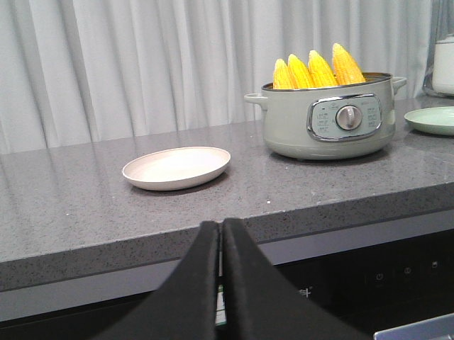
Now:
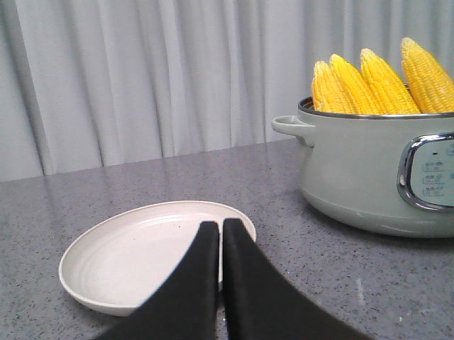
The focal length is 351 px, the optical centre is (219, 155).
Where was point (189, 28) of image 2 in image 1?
[197, 35]
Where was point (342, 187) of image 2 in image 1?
[281, 132]
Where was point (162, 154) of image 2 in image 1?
[176, 128]
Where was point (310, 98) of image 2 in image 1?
[272, 83]
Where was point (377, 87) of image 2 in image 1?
[315, 75]
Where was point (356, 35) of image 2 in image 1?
[323, 39]
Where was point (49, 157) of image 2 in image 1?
[96, 129]
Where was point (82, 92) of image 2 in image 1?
[120, 82]
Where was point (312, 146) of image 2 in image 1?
[266, 110]
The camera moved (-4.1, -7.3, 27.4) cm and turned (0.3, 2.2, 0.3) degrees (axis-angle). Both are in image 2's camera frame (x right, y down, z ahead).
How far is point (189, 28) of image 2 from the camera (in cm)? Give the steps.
Same point in image 1: (197, 35)
Lens distortion: small
Without the rotation = (197, 35) rotated by (-0.3, -2.2, -0.3) degrees = (183, 37)
Disparity in y = 37 - 28 = 9 px, too small to triangulate
Estimated depth: about 74.4 cm
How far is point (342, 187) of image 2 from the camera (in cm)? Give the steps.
Same point in image 1: (281, 132)
Lens distortion: small
Without the rotation = (281, 132) rotated by (-0.3, -2.2, -0.3) degrees = (267, 134)
Disparity in x = 267 - 342 = -75 px
Pixels from centre = 267 - 219 = 48 px
Depth = (focal length * move right - pixels from centre * move ahead) / disparity = (351 * (-4.1) - 48 * 27.4) / (-75) = (-1439.1 - 1315.2) / (-75) = -2754.3 / (-75) = 36.7 cm
